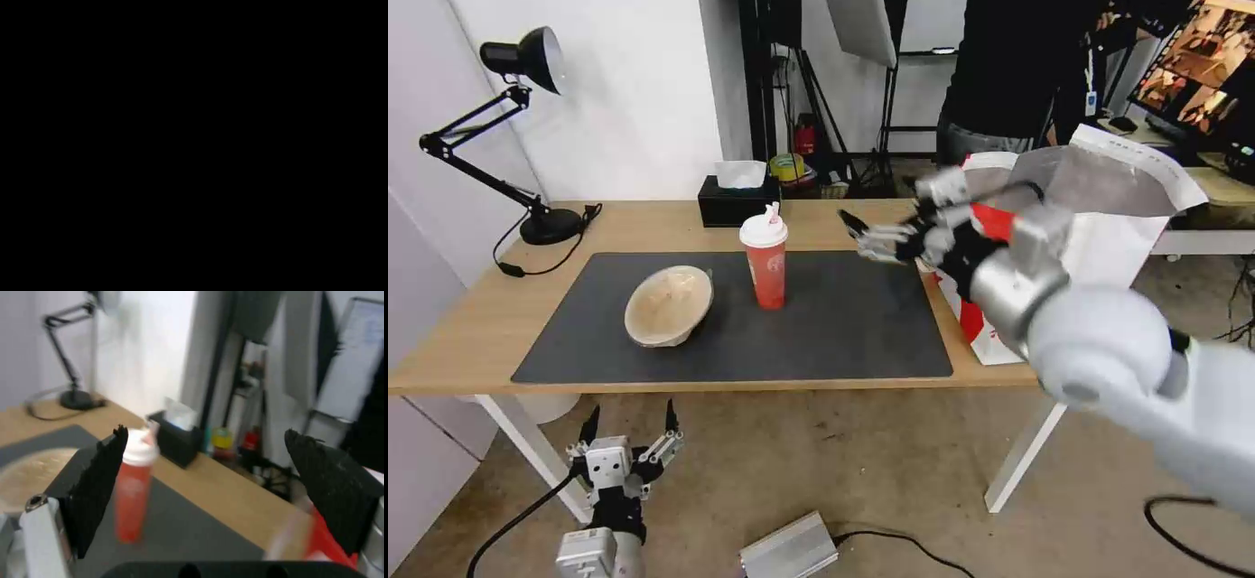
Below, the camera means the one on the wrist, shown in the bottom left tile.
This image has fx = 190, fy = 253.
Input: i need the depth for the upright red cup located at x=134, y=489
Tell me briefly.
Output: Around 0.389 m.
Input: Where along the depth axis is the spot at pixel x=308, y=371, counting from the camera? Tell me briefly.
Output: Depth: 1.257 m.
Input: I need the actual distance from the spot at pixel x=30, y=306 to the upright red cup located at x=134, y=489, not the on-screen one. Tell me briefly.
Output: About 1.191 m, straight-line.
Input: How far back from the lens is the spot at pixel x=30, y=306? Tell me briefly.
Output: Around 1.058 m.
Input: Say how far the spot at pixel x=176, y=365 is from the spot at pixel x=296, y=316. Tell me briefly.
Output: 1.035 m
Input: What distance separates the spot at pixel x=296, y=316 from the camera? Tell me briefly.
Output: 1.362 m or so.
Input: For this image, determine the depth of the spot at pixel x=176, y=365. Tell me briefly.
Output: That's 0.848 m.
